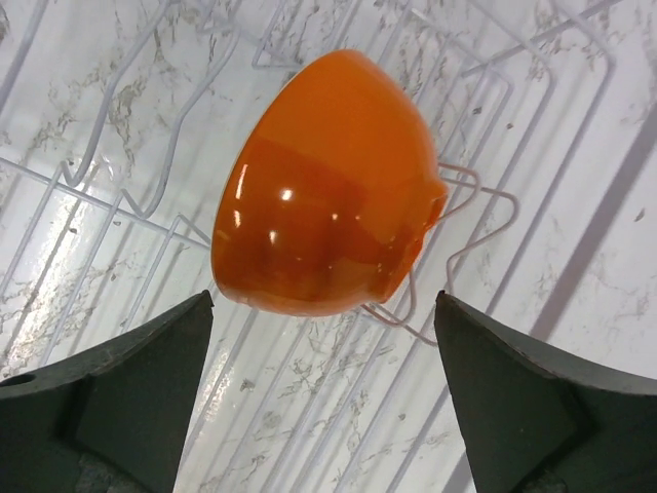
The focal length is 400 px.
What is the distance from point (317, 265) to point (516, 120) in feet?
0.69

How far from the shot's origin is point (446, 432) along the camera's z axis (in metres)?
0.31

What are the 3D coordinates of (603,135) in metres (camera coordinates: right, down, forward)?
(0.204, -0.083, 0.293)

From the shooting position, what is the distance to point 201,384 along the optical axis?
0.26m

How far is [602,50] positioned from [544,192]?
0.10 metres

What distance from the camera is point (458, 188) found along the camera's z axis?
273mm

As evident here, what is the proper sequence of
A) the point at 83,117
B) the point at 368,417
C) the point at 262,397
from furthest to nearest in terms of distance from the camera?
the point at 368,417 → the point at 262,397 → the point at 83,117

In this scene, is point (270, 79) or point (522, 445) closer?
point (522, 445)

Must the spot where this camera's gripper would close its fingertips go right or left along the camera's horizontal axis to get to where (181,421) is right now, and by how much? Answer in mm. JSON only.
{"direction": "left", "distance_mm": 41}

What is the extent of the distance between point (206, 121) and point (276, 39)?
0.06 meters

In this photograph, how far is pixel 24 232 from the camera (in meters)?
0.22

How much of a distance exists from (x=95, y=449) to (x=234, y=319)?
0.18 meters

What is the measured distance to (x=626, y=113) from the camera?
294mm

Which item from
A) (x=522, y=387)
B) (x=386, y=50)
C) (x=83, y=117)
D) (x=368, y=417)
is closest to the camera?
(x=522, y=387)

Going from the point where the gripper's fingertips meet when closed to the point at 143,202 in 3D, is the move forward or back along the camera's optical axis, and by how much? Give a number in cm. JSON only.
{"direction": "forward", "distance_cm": 7.8}

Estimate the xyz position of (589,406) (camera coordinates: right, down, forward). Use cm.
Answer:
(4.1, 2.5, 6.2)

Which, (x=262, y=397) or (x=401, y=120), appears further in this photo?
(x=262, y=397)

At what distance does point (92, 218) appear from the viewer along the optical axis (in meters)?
0.22

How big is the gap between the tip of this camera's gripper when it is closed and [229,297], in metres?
0.04

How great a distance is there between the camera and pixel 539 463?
7.7 cm

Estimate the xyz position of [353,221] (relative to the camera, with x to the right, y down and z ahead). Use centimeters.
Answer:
(0.9, -0.9, 13.9)

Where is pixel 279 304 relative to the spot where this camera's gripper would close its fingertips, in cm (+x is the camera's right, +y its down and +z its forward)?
(-1.6, 0.1, 0.5)

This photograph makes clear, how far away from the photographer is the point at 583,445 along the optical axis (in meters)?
0.06

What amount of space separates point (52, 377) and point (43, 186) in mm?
180

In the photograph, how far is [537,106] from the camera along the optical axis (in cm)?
27.6

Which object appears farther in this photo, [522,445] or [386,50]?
[386,50]

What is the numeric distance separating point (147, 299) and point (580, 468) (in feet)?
0.75
